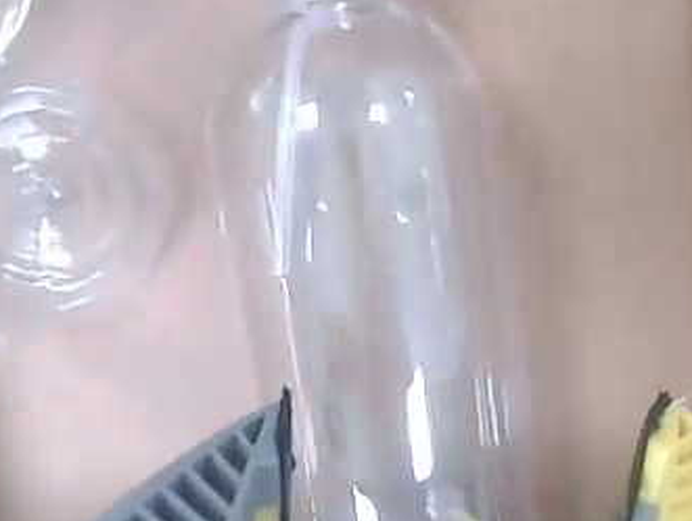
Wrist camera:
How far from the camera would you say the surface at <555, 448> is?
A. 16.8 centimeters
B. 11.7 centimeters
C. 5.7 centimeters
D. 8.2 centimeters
A

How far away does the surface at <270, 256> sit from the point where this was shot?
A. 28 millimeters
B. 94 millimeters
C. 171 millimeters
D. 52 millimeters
C

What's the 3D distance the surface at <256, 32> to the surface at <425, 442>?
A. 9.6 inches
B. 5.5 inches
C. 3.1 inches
C

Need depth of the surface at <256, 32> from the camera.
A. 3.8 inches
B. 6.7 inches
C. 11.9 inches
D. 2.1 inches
B

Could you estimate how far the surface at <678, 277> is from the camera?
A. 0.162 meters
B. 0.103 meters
A

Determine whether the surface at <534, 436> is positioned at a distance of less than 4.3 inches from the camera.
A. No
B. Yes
A

